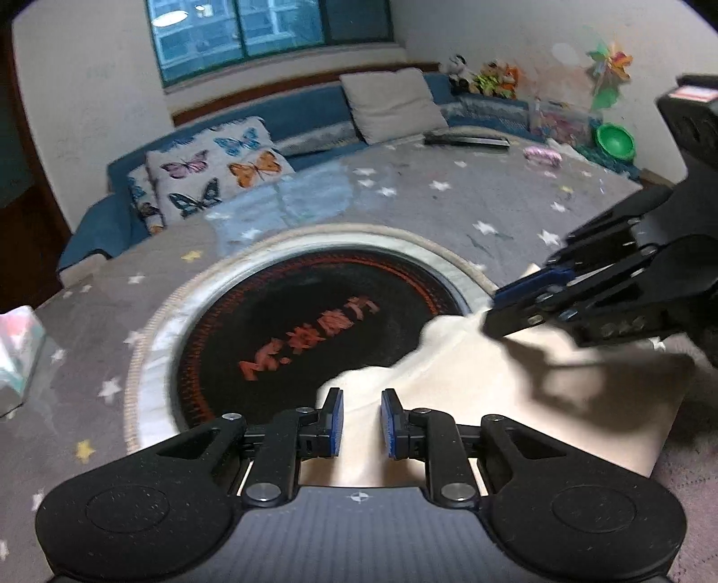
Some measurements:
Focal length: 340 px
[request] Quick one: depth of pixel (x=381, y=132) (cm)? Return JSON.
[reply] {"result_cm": 172.9}
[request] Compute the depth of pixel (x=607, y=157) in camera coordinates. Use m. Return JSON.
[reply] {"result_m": 1.235}
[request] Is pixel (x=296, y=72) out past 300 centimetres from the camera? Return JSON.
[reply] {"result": false}
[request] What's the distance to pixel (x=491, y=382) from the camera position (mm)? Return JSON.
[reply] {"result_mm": 179}
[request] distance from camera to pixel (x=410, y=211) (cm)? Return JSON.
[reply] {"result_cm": 36.5}
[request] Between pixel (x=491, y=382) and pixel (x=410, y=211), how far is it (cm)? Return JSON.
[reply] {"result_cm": 24.4}
